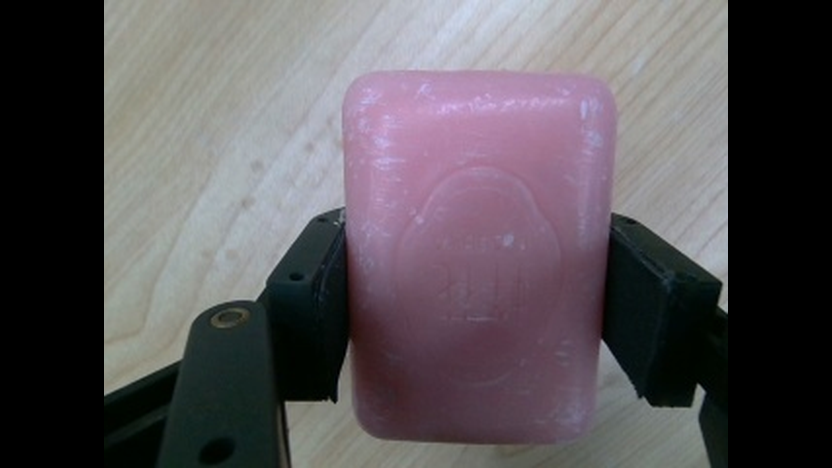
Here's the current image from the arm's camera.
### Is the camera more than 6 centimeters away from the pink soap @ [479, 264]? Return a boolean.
true

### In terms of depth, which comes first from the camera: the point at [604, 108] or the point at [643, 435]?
Depth-wise, of the point at [604, 108] and the point at [643, 435], the nearer is the point at [604, 108].

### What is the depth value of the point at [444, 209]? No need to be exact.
The camera sees the point at [444, 209] at a depth of 8 centimeters.

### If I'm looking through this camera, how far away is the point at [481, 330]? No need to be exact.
The point at [481, 330] appears at a camera distance of 8 centimeters.

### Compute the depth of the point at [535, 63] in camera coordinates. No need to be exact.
In camera coordinates, the point at [535, 63] has a depth of 12 centimeters.

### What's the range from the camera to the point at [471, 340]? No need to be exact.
The point at [471, 340] has a depth from the camera of 8 centimeters.

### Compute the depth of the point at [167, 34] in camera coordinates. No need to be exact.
From the lens, the point at [167, 34] is about 13 centimeters away.

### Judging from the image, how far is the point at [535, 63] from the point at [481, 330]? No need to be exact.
Straight-line distance, the point at [535, 63] to the point at [481, 330]: 8 centimeters.

